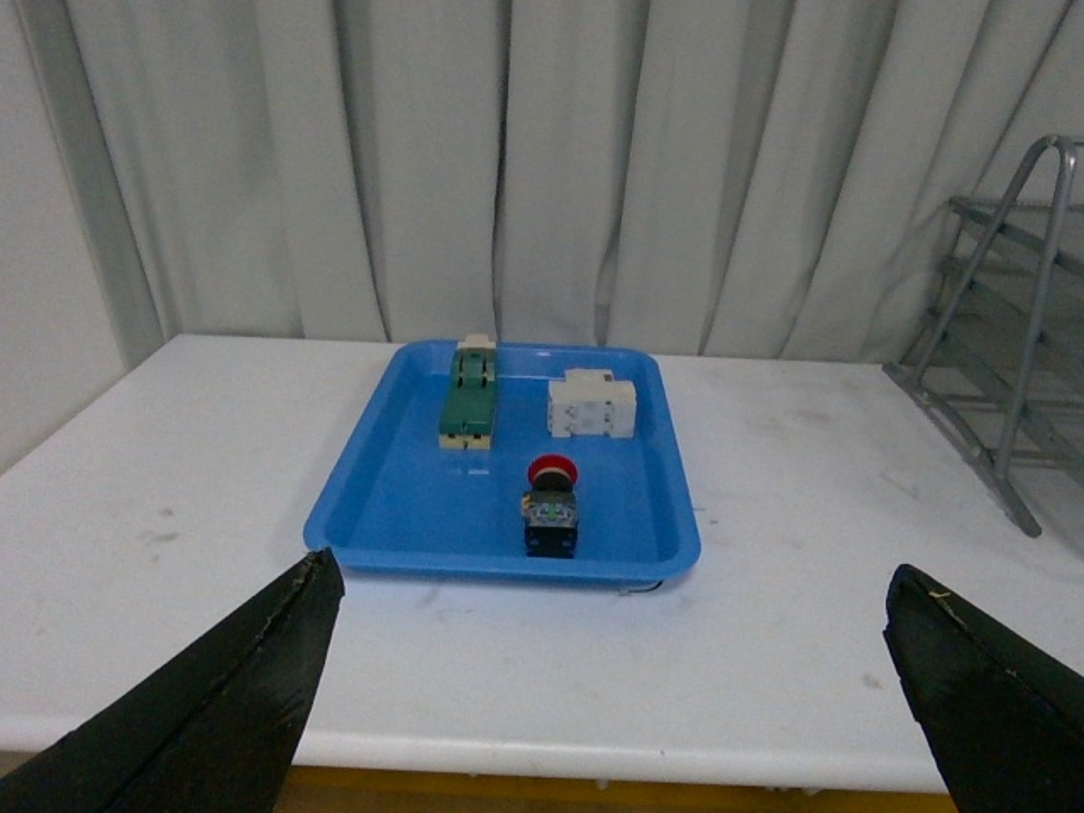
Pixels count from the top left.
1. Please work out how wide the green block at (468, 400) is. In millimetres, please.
43 millimetres
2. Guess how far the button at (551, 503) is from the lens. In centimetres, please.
46.5 centimetres
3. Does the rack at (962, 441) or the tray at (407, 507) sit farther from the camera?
the rack
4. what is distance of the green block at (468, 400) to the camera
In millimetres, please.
586 millimetres
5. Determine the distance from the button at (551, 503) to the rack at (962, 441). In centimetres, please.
40.5 centimetres
